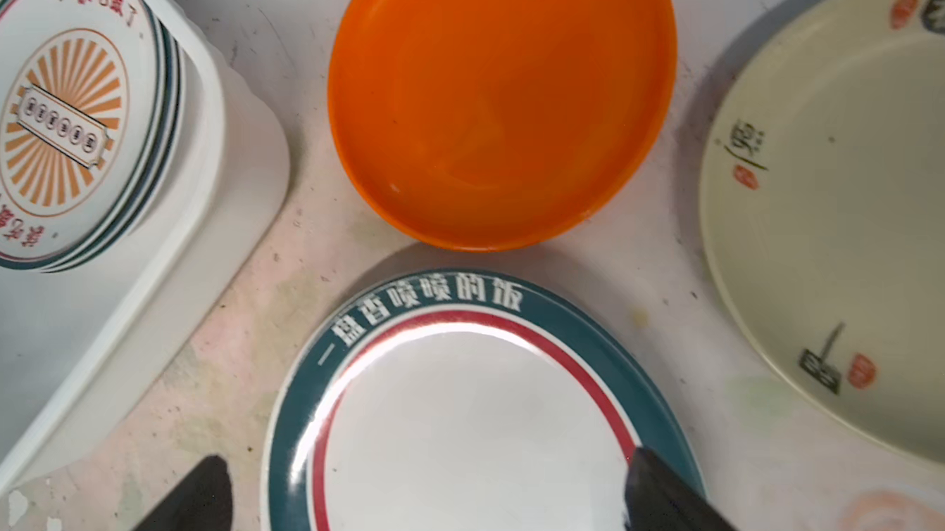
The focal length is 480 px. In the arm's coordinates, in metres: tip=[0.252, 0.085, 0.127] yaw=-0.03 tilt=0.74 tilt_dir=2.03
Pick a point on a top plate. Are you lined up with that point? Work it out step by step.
Top plate: pixel (895, 175)
Where the gripper would land, going straight down: (523, 379)
Offset right in the image ≈ 0.131 m
Offset up in the image ≈ 0.071 m
Image right, in the arm's axes = (cos(yaw), sin(yaw)) = (cos(-0.03), sin(-0.03)) = (1.000, -0.030)
Image up, in the arm's axes = (-sin(yaw), cos(yaw)) = (0.030, 1.000)
Move = offset right × image right + offset up × image up = 0.131 × (1.000, -0.030) + 0.071 × (0.030, 1.000) = (0.133, 0.067) m
New position = tip + move = (0.252, 0.085) + (0.133, 0.067) = (0.385, 0.152) m
Length of the move = √(0.133² + 0.067²) = 0.149 m
Lined up (within 0.02 m)? 0.149 ≥ 0.02, so no
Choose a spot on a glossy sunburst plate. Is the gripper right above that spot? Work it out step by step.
Glossy sunburst plate: pixel (64, 119)
Where the gripper would land, going straight down: (523, 379)
Offset right in the image ≈ -0.267 m
Offset up in the image ≈ 0.132 m
Image right, in the arm's axes = (cos(yaw), sin(yaw)) = (cos(-0.03), sin(-0.03)) = (1.000, -0.030)
Image up, in the arm's axes = (-sin(yaw), cos(yaw)) = (0.030, 1.000)
Move = offset right × image right + offset up × image up = -0.267 × (1.000, -0.030) + 0.132 × (0.030, 1.000) = (-0.263, 0.140) m
New position = tip + move = (0.252, 0.085) + (-0.263, 0.140) = (-0.011, 0.225) m
Length of the move = √((-0.263)² + 0.140²) = 0.298 m
Lined up (within 0.02 m)? 0.298 ≥ 0.02, so no
